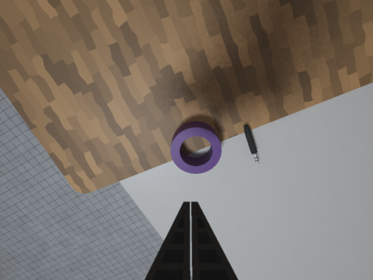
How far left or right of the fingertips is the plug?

right: 6.2cm

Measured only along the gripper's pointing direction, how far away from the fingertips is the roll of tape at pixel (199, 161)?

8.8cm

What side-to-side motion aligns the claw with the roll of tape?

right: 1.0cm

